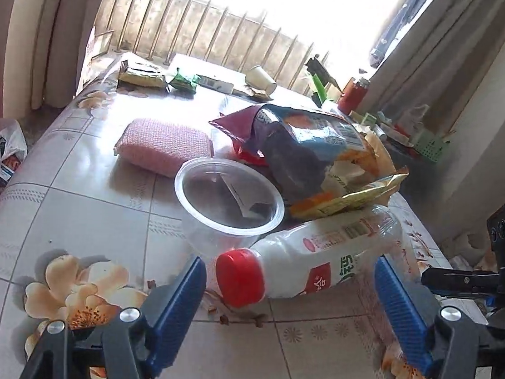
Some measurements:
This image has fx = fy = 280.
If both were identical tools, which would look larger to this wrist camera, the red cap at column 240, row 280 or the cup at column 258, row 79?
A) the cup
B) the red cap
B
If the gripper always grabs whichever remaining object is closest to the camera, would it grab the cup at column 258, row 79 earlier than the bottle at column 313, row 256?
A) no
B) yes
A
